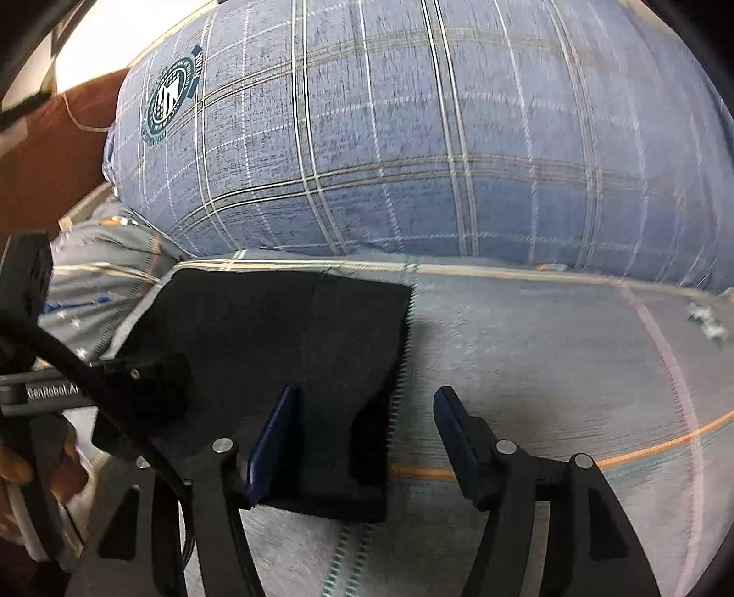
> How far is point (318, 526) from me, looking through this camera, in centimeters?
11.4 centimeters.
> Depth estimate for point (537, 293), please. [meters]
0.218 meters.
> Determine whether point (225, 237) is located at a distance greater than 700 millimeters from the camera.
Nope.
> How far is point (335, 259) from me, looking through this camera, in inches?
12.6 inches.
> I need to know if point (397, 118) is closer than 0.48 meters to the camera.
Yep.
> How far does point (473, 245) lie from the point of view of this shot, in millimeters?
292 millimeters.
